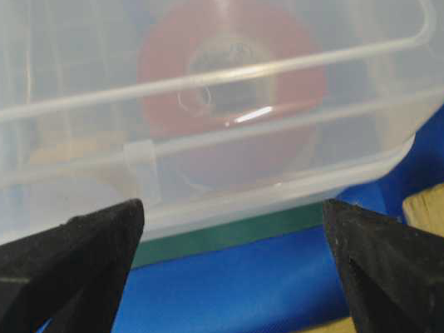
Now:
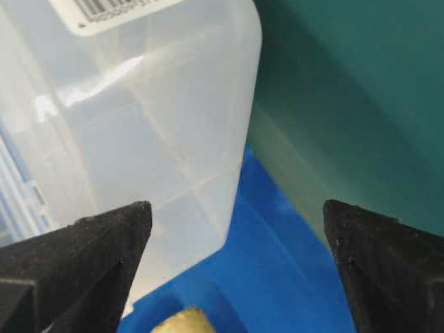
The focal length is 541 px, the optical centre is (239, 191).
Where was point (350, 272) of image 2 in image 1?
on the gripper
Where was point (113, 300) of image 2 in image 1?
on the gripper
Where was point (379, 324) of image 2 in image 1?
on the gripper
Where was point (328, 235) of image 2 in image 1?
on the gripper
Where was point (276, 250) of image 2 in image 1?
out of view
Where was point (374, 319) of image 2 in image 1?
on the gripper
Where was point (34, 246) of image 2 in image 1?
on the gripper
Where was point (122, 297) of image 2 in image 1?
on the gripper
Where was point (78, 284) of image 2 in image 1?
on the gripper
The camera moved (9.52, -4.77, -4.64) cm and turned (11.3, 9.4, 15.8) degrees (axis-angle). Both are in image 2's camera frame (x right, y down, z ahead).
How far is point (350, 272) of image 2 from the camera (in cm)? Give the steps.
In image 1: it moves with the camera, so can't triangulate
Depth ≈ 13.4 cm
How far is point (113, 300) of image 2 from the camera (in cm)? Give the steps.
In image 1: it moves with the camera, so can't triangulate
Depth ≈ 12.9 cm
